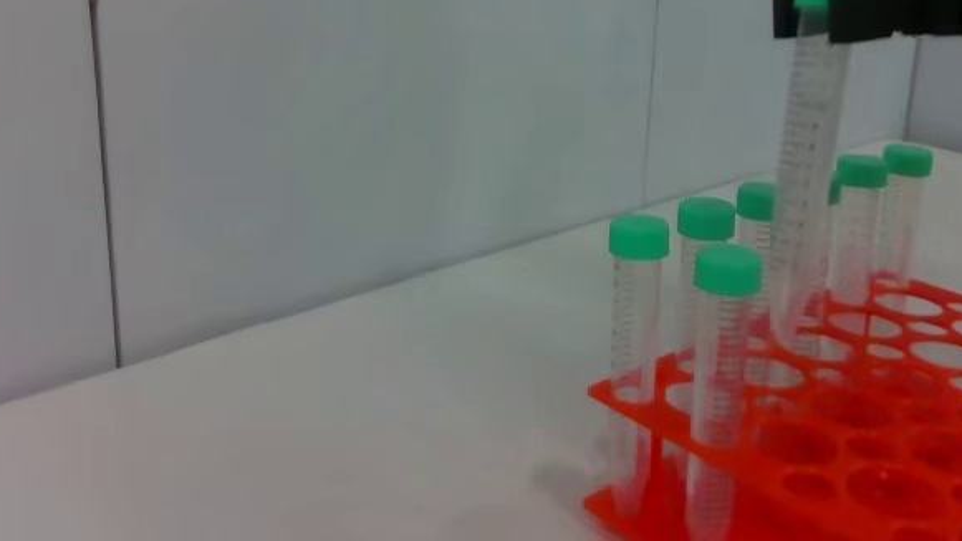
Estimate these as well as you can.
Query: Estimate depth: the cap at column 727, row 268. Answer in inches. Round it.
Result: 13 in.
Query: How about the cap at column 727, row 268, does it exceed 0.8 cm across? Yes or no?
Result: Yes.
